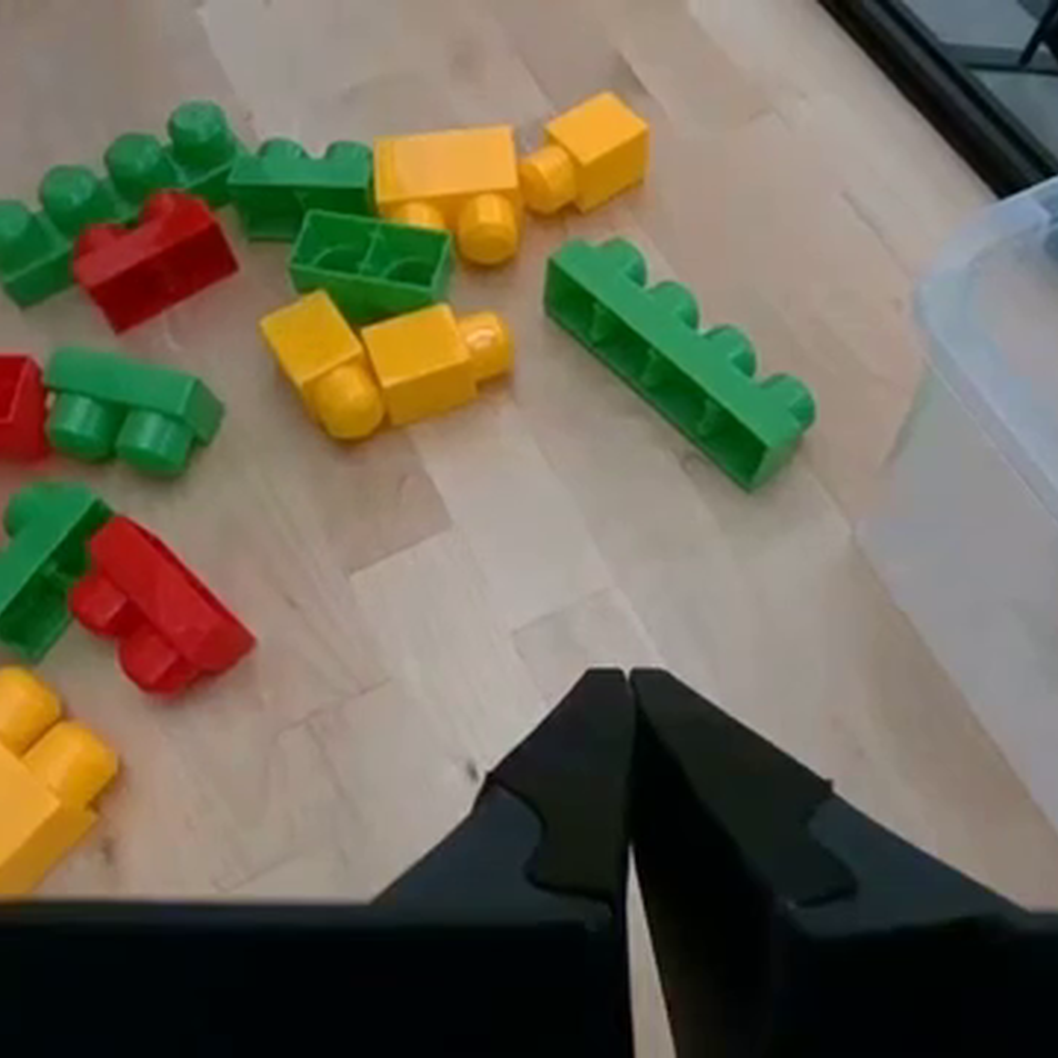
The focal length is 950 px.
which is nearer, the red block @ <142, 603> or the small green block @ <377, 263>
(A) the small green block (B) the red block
B
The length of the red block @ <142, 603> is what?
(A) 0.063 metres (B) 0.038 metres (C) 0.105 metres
A
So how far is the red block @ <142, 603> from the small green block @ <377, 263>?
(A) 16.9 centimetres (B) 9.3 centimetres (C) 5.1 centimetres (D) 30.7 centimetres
A
